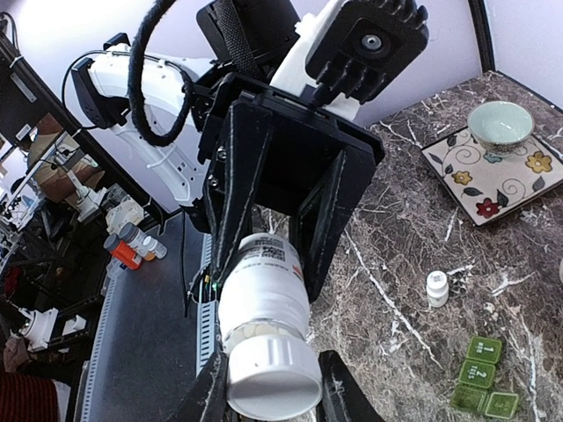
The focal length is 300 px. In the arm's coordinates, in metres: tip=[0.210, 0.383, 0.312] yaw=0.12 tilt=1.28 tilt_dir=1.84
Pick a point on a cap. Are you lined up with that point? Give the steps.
Cap: at (274, 384)
Spot straight below the gripper: (274, 364)
Gap right in the image ≈ 0.008 m
Gap up in the image ≈ -0.011 m
Image right, in the arm's axes = (cos(yaw), sin(yaw)) = (cos(0.12), sin(0.12)) = (0.993, 0.120)
Image up, in the arm's axes = (-sin(yaw), cos(yaw)) = (-0.120, 0.993)
Move = gap right * image right + gap up * image up = 0.008 * (0.993, 0.120) + (-0.011) * (-0.120, 0.993) = (0.009, -0.010) m
Goal = tip + move = (0.210, 0.383) + (0.009, -0.010) = (0.219, 0.373) m
Length of the move = sqrt(0.009^2 + (-0.010)^2) = 0.013 m
Lined up (within 0.02 m)? 0.013 < 0.02, so yes
